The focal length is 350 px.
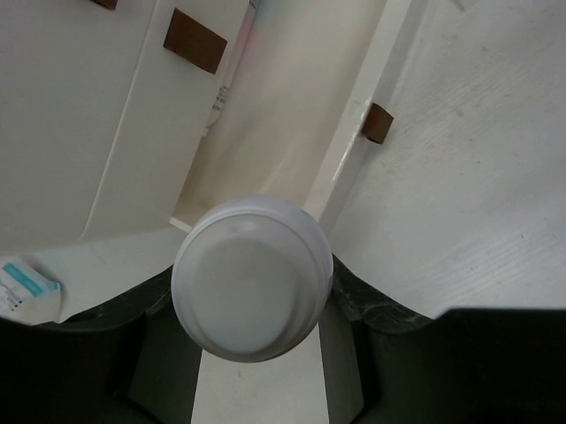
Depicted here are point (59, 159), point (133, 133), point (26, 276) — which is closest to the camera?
point (59, 159)

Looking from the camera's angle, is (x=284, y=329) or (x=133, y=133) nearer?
(x=284, y=329)

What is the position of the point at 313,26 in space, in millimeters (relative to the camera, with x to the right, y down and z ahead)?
(31, -159, 290)

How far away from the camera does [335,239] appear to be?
0.295 metres

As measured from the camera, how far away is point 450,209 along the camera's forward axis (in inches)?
10.39

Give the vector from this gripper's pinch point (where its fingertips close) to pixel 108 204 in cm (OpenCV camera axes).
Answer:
(-9.0, -2.3, 4.7)

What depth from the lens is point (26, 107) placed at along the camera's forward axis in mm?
135

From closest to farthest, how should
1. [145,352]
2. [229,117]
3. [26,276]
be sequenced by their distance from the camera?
[145,352], [229,117], [26,276]

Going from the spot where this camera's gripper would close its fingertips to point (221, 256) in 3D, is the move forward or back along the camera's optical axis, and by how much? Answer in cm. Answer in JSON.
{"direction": "back", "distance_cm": 6.0}

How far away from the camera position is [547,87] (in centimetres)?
23.8

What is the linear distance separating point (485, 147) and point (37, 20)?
0.273 meters

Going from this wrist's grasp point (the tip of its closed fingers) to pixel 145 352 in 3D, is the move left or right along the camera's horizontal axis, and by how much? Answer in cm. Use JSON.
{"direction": "left", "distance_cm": 2.2}

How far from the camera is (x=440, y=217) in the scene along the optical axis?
0.267 m

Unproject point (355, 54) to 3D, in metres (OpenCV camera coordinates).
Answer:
(0.065, -0.131, 0.280)

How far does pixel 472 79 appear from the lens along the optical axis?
253 mm

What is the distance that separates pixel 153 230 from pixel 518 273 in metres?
0.268

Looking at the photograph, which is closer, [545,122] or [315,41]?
[545,122]

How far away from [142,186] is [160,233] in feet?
0.492

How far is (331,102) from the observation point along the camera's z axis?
0.290 meters

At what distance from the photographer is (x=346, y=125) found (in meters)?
0.214

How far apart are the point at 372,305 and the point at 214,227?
45 mm

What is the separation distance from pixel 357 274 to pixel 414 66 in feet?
0.561

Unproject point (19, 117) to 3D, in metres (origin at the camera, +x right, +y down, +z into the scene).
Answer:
(-0.100, -0.038, 0.133)

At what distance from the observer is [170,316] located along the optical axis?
91 millimetres

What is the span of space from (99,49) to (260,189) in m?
0.184

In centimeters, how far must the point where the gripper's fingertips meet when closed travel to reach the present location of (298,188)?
16.2
